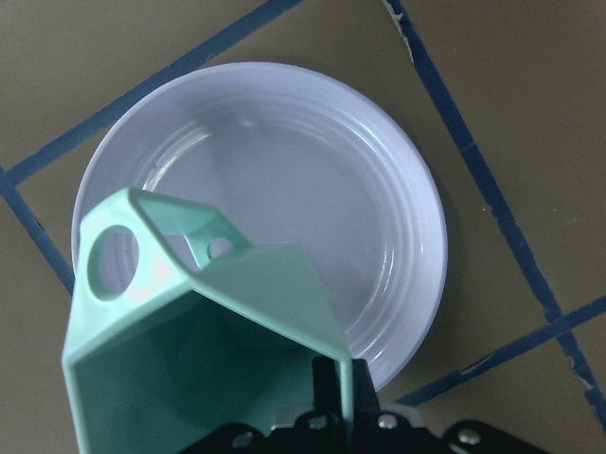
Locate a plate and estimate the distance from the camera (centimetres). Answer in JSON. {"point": [312, 160], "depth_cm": 24.5}
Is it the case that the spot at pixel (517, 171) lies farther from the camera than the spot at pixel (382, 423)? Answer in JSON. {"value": true}
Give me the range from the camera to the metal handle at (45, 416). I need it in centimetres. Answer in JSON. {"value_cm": null}
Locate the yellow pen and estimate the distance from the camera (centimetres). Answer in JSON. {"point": null, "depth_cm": null}
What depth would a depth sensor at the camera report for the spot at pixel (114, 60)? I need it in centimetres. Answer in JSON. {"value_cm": 24.3}
